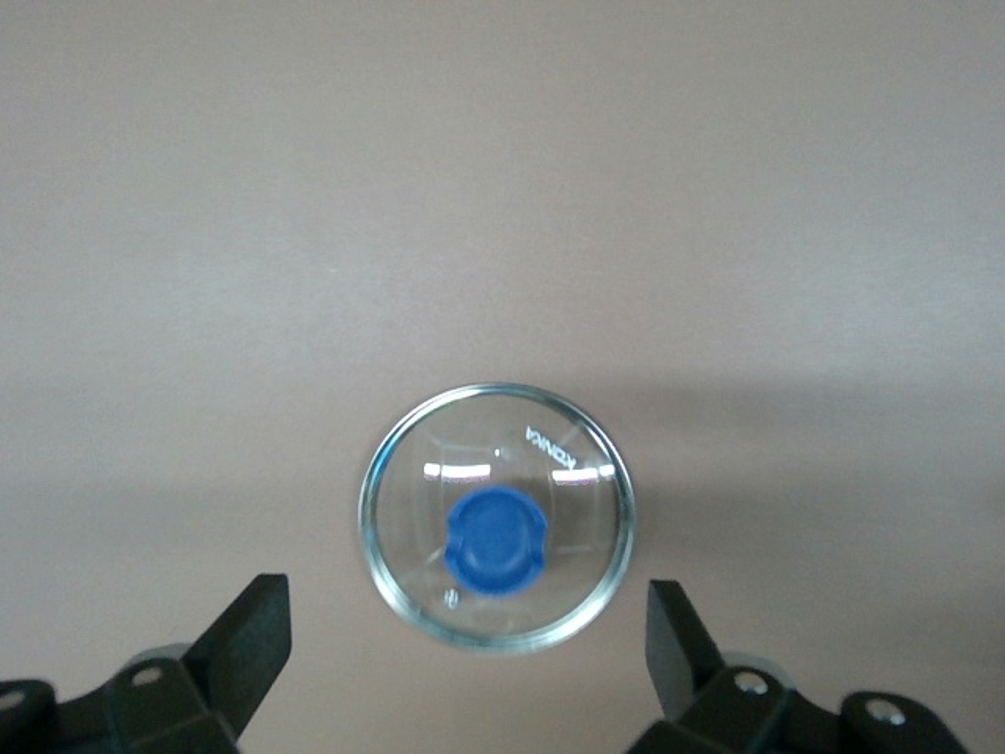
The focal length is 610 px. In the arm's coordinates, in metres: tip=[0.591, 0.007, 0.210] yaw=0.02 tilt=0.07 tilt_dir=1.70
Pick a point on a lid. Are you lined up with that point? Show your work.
Lid: pixel (497, 503)
Going straight down, the gripper lands at: (491, 494)
Error right in the picture ≈ 0.002 m
Error up in the picture ≈ -0.005 m
Picture right, in the arm's axes = (cos(yaw), sin(yaw)) = (cos(0.02), sin(0.02)) = (1.000, 0.020)
Picture up, in the arm's axes = (-sin(yaw), cos(yaw)) = (-0.020, 1.000)
Move = error right · picture right + error up · picture up = 0.002 · (1.000, 0.020) + (-0.005) · (-0.020, 1.000) = (0.002, -0.005) m
New position = tip + move = (0.591, 0.007) + (0.002, -0.005) = (0.593, 0.002) m
Distance to move = √(0.002² + (-0.005)²) = 0.005 m
Lined up (within 0.02 m)? 0.005 < 0.02, so yes
